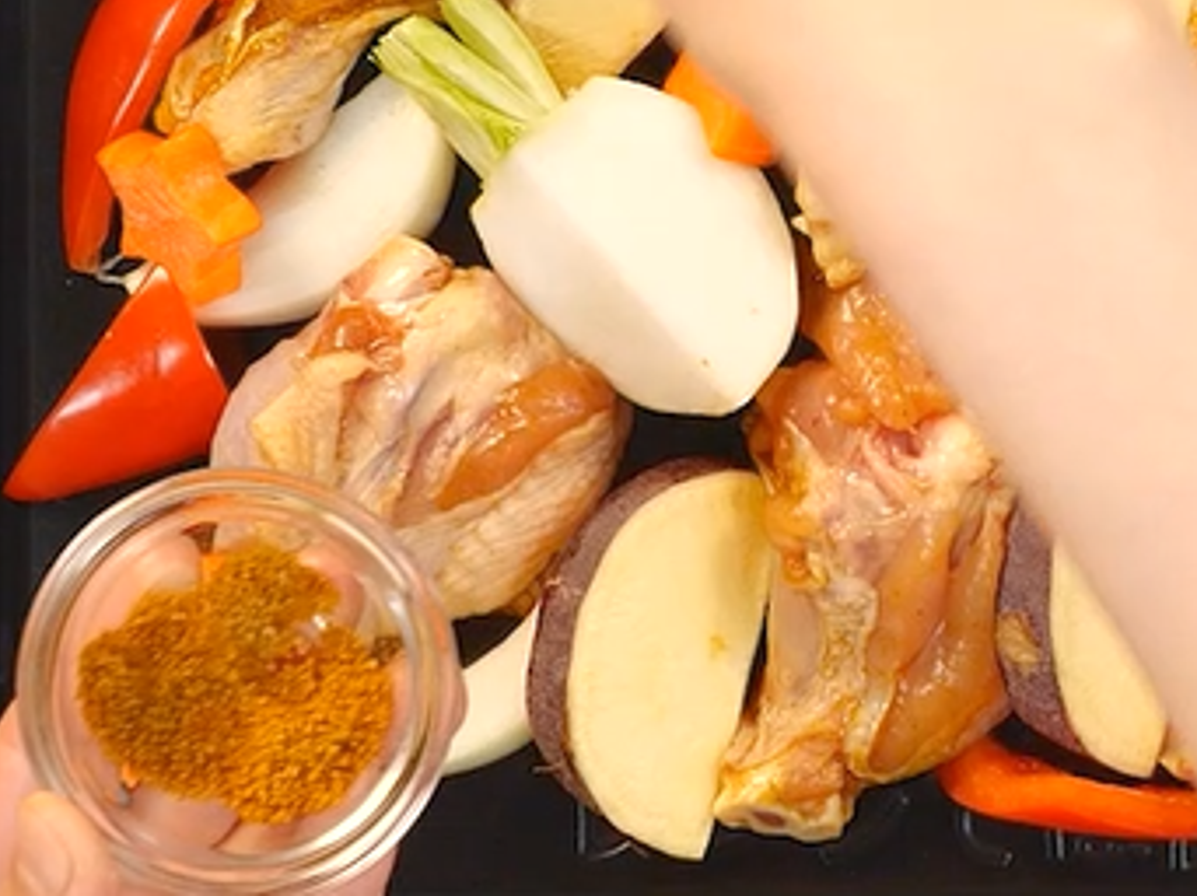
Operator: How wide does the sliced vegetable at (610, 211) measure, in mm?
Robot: 43
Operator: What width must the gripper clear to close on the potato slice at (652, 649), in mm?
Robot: 37
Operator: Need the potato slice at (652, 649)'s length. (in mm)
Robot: 65
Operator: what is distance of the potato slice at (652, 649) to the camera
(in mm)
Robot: 619
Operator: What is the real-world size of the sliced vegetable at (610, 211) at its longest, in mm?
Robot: 86
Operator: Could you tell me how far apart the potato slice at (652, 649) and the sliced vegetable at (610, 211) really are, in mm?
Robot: 77
